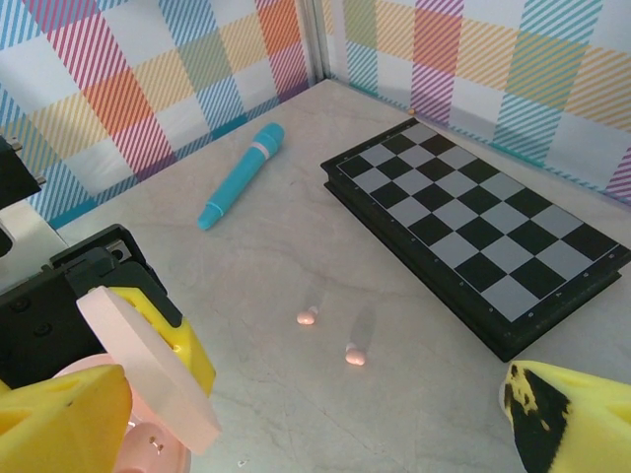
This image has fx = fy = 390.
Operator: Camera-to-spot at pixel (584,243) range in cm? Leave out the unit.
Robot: 42.1
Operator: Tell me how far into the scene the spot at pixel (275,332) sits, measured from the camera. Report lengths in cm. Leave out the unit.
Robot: 45.9
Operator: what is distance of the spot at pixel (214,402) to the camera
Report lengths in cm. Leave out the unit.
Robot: 41.5
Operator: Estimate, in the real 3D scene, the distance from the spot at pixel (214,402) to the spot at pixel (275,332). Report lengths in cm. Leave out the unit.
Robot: 10.0
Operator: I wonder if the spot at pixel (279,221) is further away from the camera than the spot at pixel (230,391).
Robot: Yep.
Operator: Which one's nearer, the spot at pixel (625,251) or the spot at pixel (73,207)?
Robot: spot at pixel (625,251)
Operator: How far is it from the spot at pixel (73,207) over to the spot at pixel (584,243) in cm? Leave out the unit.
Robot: 79.3
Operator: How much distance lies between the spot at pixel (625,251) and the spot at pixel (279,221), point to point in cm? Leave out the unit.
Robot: 42.0
